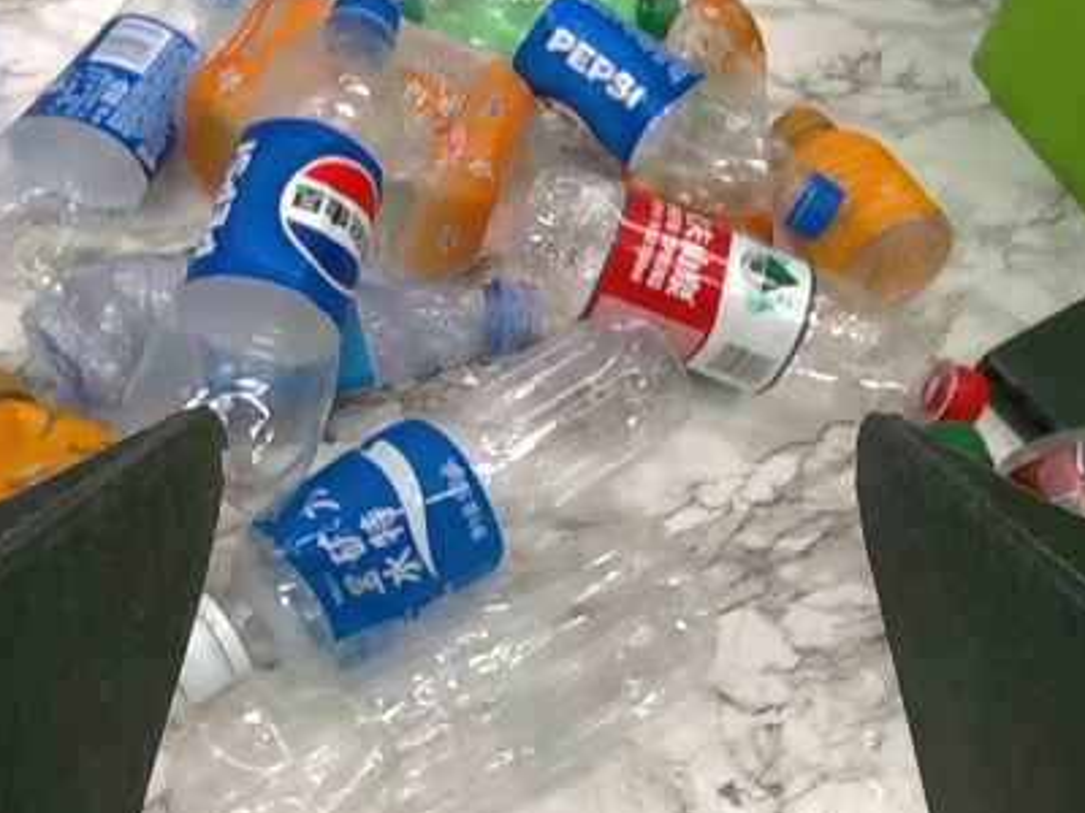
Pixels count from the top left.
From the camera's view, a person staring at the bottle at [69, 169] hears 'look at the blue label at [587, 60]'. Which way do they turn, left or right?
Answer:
right
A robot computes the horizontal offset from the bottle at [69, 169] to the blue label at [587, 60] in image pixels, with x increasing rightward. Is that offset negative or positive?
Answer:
positive
